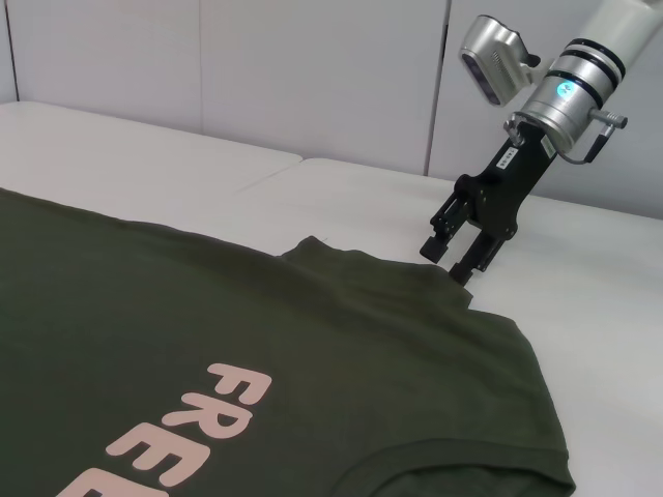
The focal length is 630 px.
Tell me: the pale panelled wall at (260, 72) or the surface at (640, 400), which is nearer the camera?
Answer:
the surface at (640, 400)
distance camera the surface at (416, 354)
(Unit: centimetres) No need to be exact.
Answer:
roughly 46 centimetres
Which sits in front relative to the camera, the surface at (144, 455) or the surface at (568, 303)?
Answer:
the surface at (144, 455)
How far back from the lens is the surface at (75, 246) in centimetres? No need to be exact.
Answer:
roughly 60 centimetres
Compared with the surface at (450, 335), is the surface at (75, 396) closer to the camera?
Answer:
yep
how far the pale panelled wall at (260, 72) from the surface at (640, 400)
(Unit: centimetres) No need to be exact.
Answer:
roughly 70 centimetres
